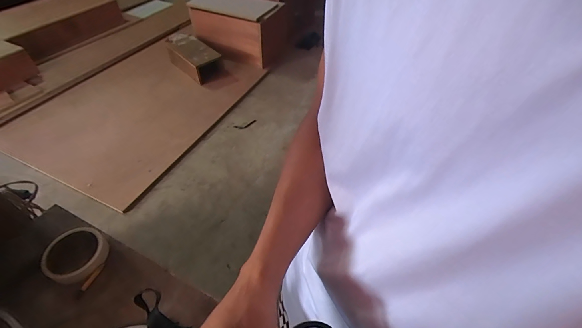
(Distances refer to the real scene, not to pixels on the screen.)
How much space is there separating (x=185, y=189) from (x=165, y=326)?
1.399 meters

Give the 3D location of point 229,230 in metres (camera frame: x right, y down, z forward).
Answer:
(-0.325, 0.350, 1.501)

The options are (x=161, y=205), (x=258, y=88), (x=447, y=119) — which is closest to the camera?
(x=447, y=119)

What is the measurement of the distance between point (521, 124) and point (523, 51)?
0.037 m

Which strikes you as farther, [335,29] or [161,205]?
[161,205]

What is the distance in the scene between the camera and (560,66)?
134 mm

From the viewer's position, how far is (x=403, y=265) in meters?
0.240

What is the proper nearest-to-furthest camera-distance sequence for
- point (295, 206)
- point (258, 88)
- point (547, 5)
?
point (547, 5)
point (295, 206)
point (258, 88)

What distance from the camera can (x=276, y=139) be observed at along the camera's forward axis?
6.387 ft

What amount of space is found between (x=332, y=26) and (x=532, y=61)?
158 mm

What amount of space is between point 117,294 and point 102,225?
1277 mm

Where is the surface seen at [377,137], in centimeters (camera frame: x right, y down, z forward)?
(7.2, -2.2, 23.8)

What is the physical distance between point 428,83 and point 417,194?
0.085 metres

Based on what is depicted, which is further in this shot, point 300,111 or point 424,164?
point 300,111

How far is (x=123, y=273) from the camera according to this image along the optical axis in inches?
18.86

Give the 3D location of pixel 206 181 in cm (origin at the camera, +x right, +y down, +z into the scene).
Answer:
(-51.0, 10.2, 172.2)

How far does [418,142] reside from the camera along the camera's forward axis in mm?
206

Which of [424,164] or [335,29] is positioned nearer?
[424,164]

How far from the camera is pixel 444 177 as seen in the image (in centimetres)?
19.8

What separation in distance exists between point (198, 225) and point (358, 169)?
1376mm

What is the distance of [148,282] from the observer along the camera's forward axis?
46.7 centimetres

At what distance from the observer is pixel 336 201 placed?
12.97 inches

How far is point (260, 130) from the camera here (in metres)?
2.069
